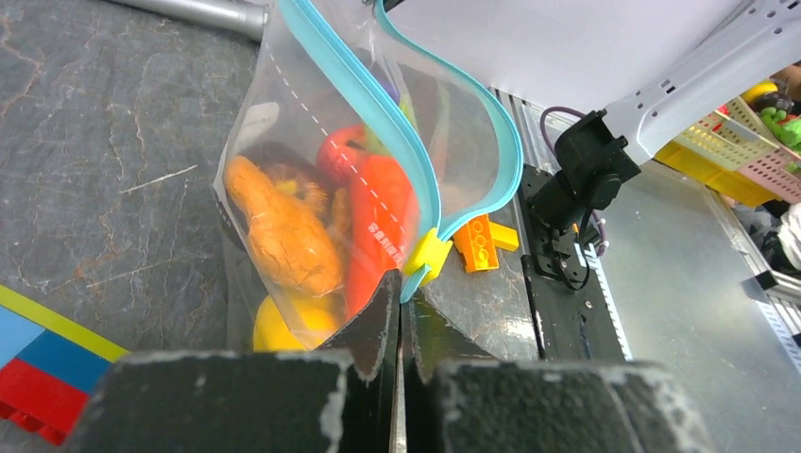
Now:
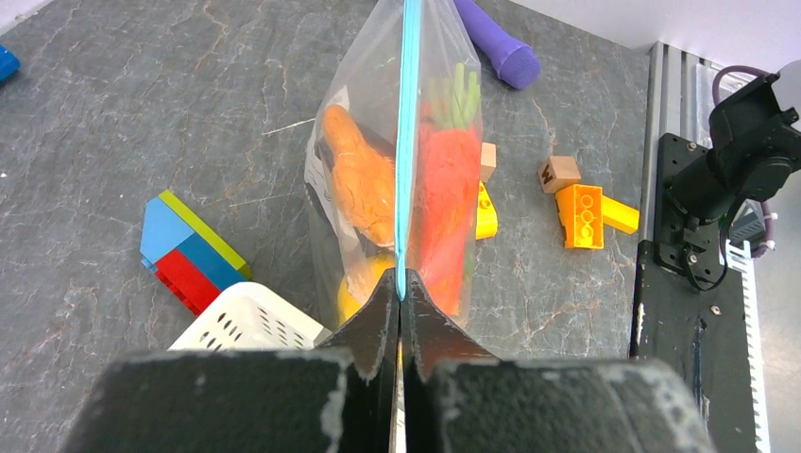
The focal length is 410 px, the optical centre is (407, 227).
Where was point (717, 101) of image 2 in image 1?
[546, 133]
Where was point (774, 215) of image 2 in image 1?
[603, 220]
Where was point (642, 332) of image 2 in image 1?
[544, 337]
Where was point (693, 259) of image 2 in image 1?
[564, 264]
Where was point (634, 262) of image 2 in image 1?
[522, 276]
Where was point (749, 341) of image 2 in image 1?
[614, 324]
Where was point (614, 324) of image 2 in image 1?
[522, 335]
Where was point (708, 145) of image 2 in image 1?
[551, 169]
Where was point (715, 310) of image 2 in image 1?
[588, 305]
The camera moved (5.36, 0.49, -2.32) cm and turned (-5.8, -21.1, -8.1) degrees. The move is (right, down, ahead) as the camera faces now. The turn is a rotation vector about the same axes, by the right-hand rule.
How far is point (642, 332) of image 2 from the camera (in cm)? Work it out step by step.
Same point in image 1: (544, 337)
Lens distortion: small
Without the rotation = (544, 337) rotated by (5.8, 21.1, 8.1) degrees = (719, 345)
Parallax in x = 719 - 642 = 77 px
Pixels from centre = 719 - 407 = 312 px
Depth = (focal length × move right - pixels from centre × move ahead) / parallax = (410 × 5.36 - 312 × (-2.32)) / 77 = (2197.6 - (-723.84)) / 77 = 2921.44 / 77 = 37.9 cm
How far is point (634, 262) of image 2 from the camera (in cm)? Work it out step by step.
Same point in image 1: (522, 276)
Lens distortion: small
Without the rotation = (522, 276) rotated by (5.8, 21.1, 8.1) degrees = (703, 270)
Parallax in x = 703 - 634 = 69 px
Pixels from centre = 703 - 407 = 296 px
Depth = (focal length × move right - pixels from centre × move ahead) / parallax = (410 × 5.36 - 296 × (-2.32)) / 69 = (2197.6 - (-686.72)) / 69 = 2884.32 / 69 = 41.8 cm
